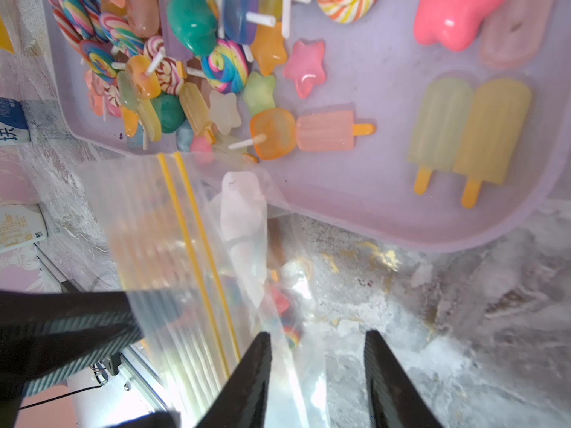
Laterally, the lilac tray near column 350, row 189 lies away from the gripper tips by 15 mm right.
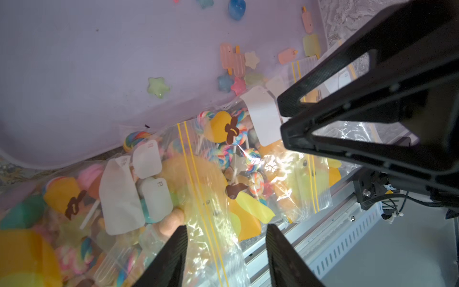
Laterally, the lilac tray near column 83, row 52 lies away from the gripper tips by 130 mm left.
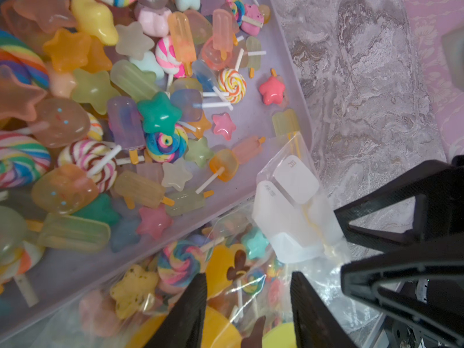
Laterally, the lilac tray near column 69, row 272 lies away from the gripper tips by 98 mm left.
